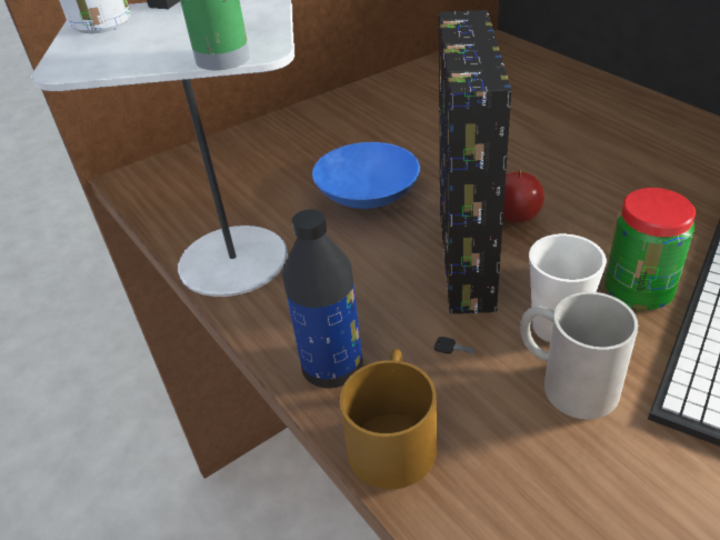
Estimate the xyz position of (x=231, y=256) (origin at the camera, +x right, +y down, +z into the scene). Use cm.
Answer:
(-16.2, -1.8, 88.2)

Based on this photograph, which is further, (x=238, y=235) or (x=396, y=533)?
(x=238, y=235)

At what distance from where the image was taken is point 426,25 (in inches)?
51.57

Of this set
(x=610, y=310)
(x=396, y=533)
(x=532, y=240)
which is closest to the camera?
(x=396, y=533)

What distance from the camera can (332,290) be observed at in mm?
634

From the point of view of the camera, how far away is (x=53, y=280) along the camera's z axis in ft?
7.209

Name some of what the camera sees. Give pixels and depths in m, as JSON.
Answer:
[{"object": "bottle", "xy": [321, 303], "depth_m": 0.639}, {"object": "mug", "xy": [390, 410], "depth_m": 0.675}, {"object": "bowl", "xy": [366, 173], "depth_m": 1.020}]

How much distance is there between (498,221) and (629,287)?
18.1 cm

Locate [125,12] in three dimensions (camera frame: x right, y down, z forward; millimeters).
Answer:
(-238, -262, 715)

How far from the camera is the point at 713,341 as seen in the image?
69.8 centimetres

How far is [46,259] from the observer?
7.496 ft

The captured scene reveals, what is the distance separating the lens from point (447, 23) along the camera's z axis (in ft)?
2.397

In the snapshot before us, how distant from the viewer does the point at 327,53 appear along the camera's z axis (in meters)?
1.213

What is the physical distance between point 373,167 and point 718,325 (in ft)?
1.728

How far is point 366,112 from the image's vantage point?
46.50 inches

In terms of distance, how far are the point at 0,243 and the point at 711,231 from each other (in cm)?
224.1

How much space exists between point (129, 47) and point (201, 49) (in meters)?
0.107
